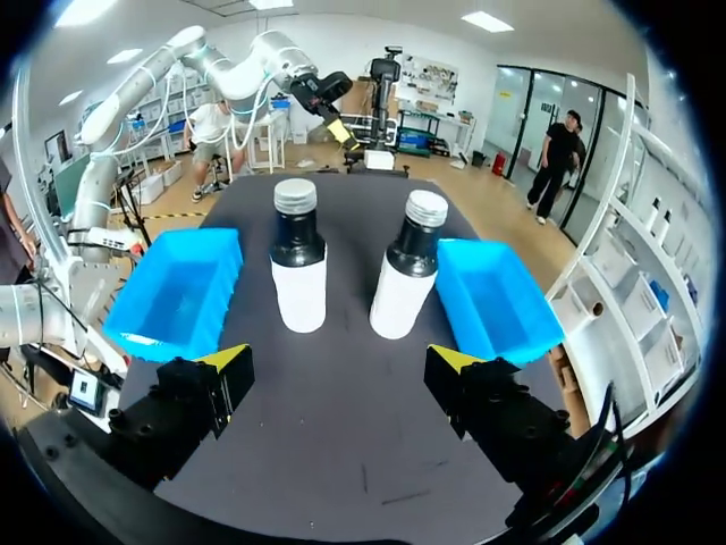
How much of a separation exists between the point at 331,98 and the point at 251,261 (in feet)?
1.181

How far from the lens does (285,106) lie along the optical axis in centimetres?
259.7

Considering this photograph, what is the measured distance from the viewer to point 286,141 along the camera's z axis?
3.579 metres

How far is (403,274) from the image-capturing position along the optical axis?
24.6 centimetres

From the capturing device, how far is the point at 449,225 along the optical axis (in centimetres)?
56.8

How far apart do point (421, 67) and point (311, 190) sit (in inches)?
181.02

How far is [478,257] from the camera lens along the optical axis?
41.1 centimetres

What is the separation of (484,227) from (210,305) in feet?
7.972

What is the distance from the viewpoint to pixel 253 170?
261.2cm

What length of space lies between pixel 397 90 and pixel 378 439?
4.597 meters

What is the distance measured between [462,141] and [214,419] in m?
5.028

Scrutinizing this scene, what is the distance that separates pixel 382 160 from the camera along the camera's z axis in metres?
2.394

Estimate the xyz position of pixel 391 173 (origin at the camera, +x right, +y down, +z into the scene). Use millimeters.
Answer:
(448, -990, 2407)

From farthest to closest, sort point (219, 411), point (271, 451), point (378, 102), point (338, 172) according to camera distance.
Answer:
point (338, 172), point (378, 102), point (271, 451), point (219, 411)

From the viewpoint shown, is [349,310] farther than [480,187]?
No

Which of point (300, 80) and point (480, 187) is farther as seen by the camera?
point (480, 187)

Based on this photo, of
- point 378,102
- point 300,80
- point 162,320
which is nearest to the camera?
point 162,320

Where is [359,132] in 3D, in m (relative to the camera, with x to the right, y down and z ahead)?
(0.131, -1.922, 3.077)

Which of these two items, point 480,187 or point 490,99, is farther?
point 490,99

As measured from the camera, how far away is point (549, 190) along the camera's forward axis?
214.8 centimetres

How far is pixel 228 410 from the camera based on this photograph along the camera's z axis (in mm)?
76

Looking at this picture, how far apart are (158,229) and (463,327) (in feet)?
7.733

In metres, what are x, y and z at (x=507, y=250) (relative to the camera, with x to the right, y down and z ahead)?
(0.307, -0.030, 0.395)
